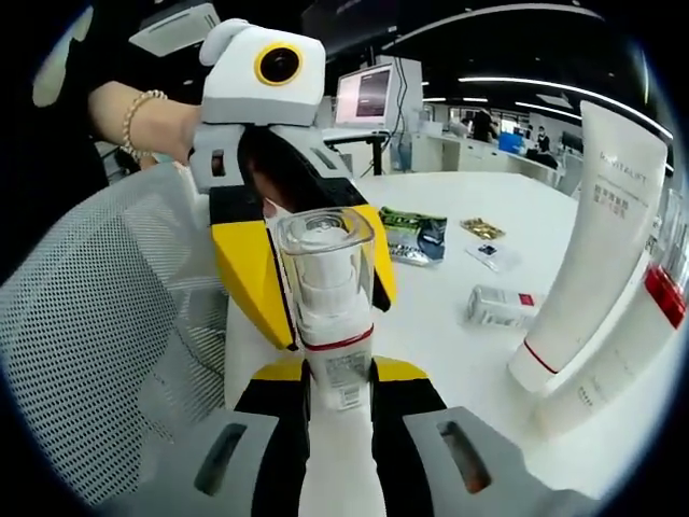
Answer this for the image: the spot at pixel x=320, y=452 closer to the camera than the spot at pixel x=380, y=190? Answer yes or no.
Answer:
Yes
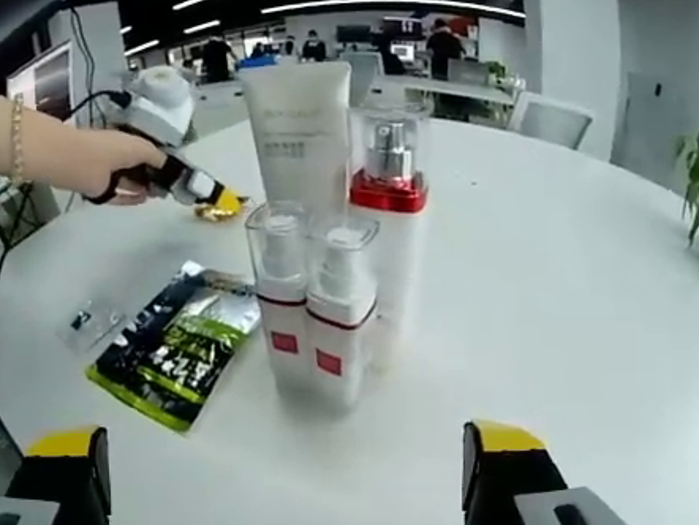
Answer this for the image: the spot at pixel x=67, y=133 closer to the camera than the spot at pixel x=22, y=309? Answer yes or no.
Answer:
Yes
